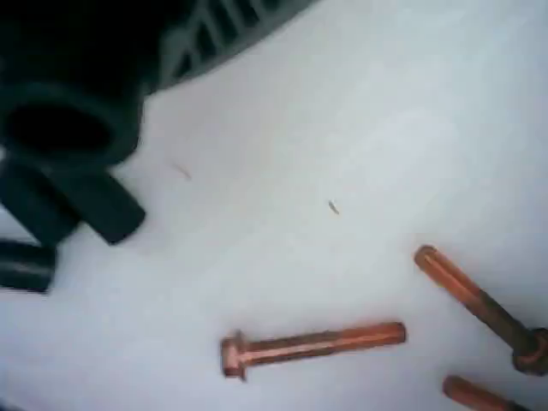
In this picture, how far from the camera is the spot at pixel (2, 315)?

20.0 cm.

